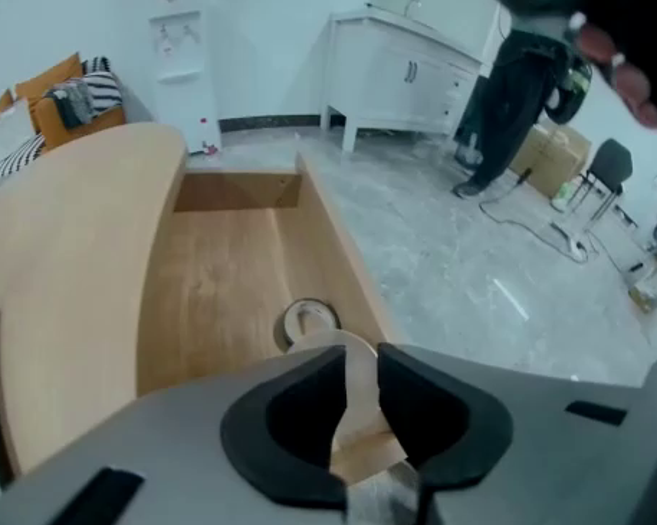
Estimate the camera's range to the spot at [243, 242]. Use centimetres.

28.8cm

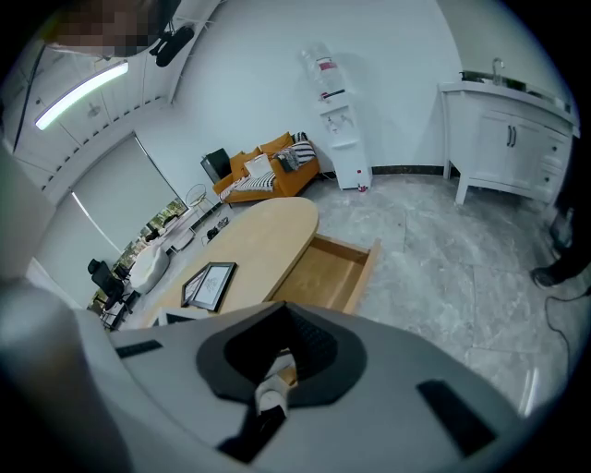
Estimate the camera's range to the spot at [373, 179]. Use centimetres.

123.0cm

